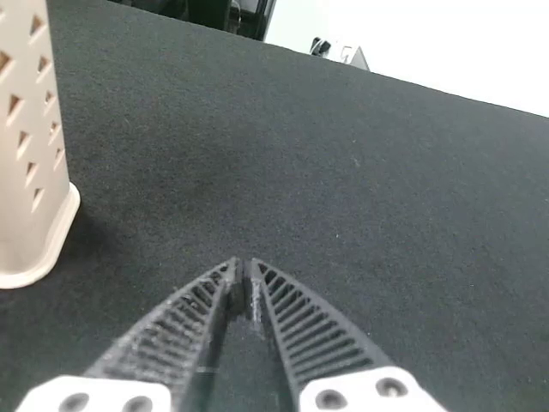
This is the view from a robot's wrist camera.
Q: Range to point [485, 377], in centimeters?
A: 22.8 centimetres
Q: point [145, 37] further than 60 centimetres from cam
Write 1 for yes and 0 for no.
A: 0
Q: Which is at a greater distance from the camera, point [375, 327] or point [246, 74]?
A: point [246, 74]
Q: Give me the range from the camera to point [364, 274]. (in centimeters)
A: 25.3 centimetres
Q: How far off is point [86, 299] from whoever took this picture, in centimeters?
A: 20.0 centimetres
